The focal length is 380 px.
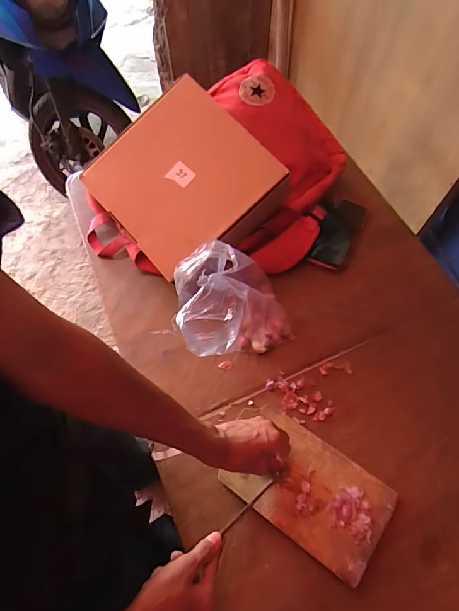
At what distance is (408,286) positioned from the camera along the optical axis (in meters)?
0.696

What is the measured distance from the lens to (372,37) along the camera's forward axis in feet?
3.182

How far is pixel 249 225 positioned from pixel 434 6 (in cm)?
65.1

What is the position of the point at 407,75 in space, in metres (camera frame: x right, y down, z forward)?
(0.427, -0.552, 0.909)

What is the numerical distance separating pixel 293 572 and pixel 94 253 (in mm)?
630

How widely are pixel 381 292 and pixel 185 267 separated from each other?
393 millimetres

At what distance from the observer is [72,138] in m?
1.486

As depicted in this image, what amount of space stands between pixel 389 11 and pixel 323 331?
31.35 inches

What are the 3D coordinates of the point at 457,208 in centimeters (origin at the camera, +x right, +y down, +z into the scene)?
(61.1, -26.1, 101.7)

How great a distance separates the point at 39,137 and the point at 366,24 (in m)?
1.230

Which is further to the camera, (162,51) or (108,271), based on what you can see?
(162,51)

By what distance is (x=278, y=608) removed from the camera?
493 mm

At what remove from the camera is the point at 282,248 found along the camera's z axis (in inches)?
27.60

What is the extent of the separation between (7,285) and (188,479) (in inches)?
16.74

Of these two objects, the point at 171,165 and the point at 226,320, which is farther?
the point at 171,165

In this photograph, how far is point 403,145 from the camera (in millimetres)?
1025

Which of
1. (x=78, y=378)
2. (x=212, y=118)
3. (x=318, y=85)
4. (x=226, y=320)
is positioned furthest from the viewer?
(x=318, y=85)

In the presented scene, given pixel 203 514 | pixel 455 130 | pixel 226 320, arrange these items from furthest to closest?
pixel 455 130, pixel 203 514, pixel 226 320

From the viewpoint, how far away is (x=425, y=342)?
652 mm

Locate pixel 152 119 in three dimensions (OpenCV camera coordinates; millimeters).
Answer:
(-131, -318, 647)

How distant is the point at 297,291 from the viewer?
695 mm

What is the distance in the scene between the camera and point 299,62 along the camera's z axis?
1.205 metres

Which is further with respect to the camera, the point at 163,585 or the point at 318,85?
the point at 318,85
